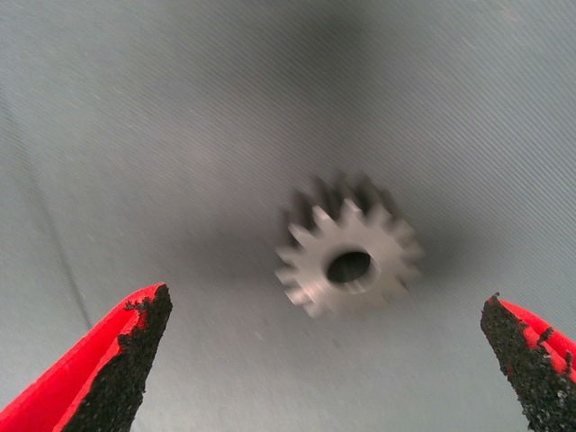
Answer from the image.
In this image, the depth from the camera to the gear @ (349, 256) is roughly 11 centimeters.
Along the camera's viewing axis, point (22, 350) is 15 centimeters out.
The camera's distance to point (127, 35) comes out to 9 centimeters.
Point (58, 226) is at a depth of 12 centimeters.
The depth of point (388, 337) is 15 centimeters.
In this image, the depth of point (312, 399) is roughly 17 centimeters.
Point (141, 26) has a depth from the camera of 9 centimeters.
